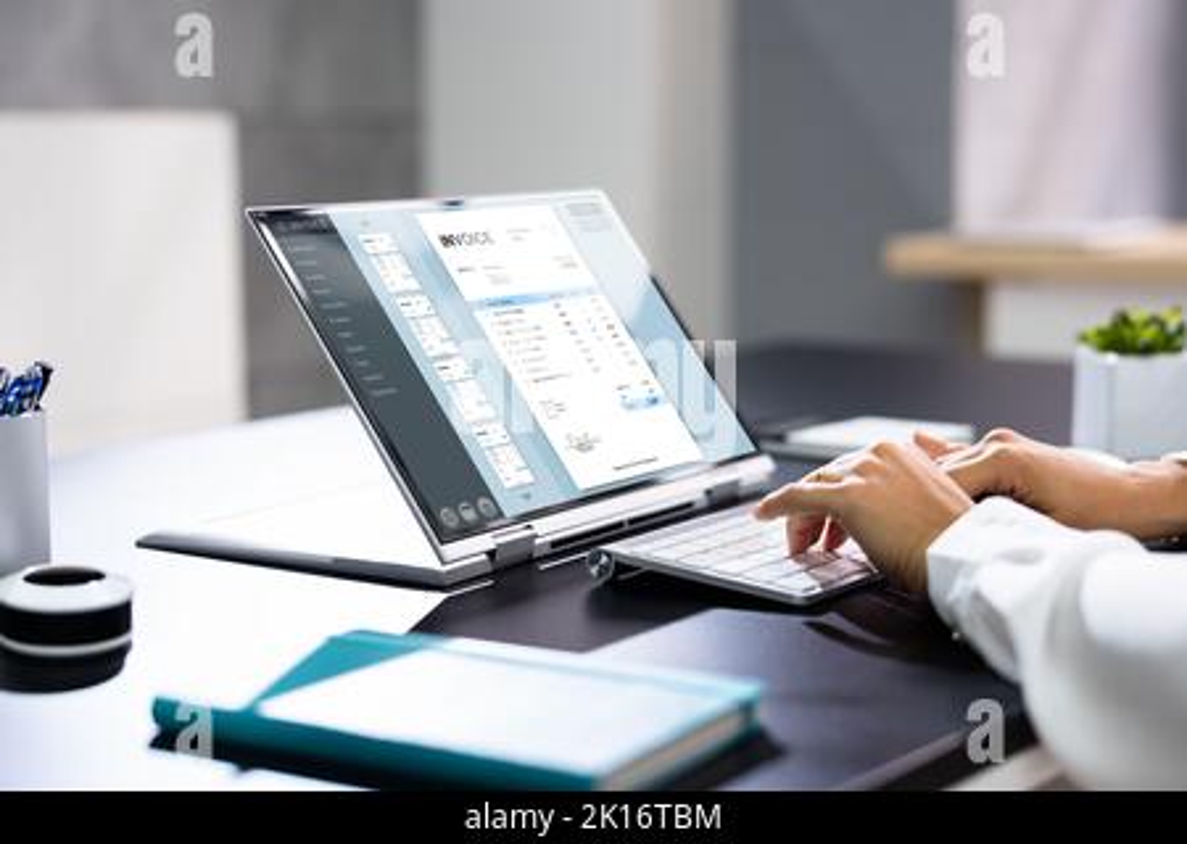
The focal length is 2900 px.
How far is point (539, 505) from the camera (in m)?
1.330
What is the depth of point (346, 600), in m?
1.255
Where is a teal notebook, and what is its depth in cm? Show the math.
Location: (481, 716)
Edges: (154, 705), (755, 721)
Apparent span = √((755 − 154)² + (721 − 705)²) = 601 px
Real span ≈ 22.0 cm
Distance = focal length × real span ÷ apparent span = 2900 × 22.0 ÷ 601 = 106.2 cm
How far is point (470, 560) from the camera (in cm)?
128.8
